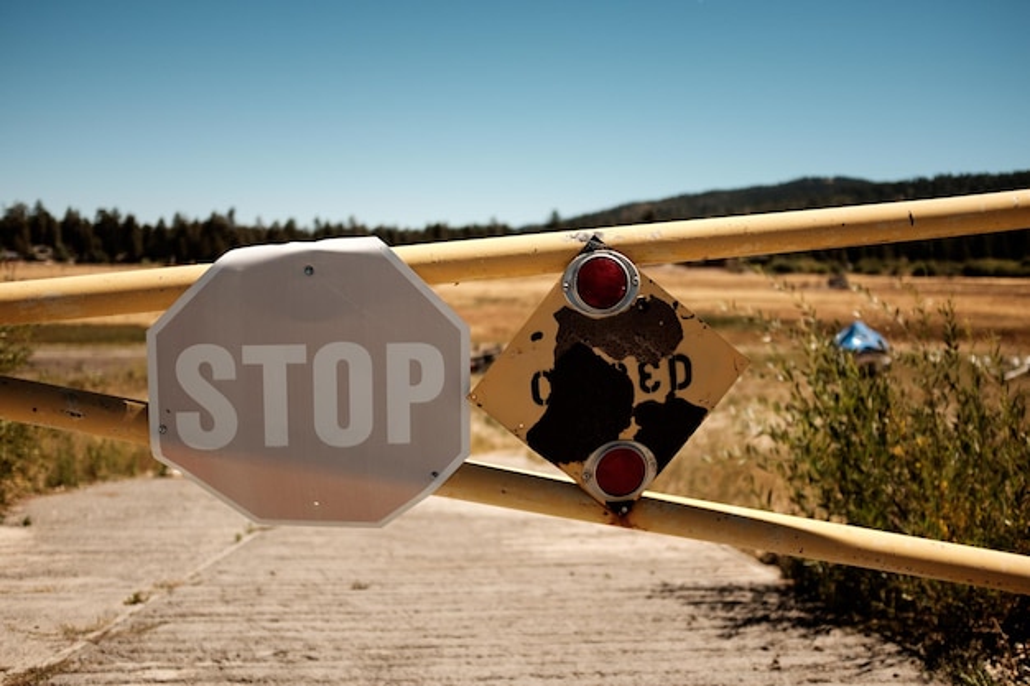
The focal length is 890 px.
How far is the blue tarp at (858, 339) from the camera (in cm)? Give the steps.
Endpoints: (834, 342), (887, 342)
True span ~ 36.2 cm
Span in the image = 887 - 834 = 53 px
Distance from the camera = focal length * true span / span in the image = 890 * 36.2 / 53 = 607.9 cm
